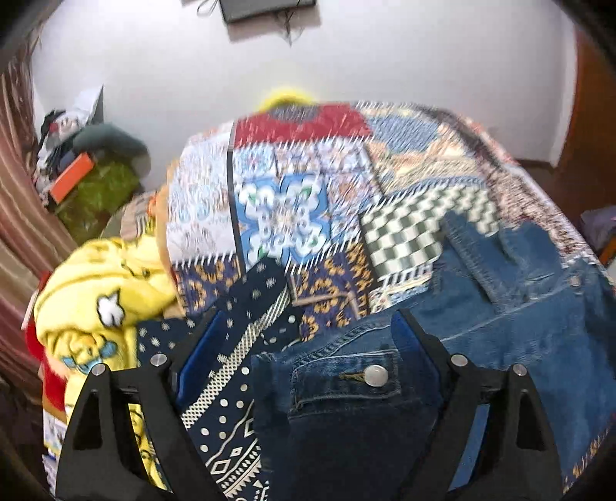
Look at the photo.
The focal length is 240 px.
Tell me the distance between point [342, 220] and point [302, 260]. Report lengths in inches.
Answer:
About 2.9 inches
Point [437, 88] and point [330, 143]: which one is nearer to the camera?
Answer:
Point [330, 143]
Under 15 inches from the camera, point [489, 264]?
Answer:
Yes
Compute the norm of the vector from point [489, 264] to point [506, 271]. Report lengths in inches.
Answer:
About 0.7 inches
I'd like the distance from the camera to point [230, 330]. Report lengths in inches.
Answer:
About 9.4 inches
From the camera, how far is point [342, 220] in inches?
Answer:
About 12.2 inches
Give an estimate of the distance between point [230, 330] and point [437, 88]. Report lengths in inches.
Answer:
About 53.2 inches
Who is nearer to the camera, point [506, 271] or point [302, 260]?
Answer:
Point [506, 271]
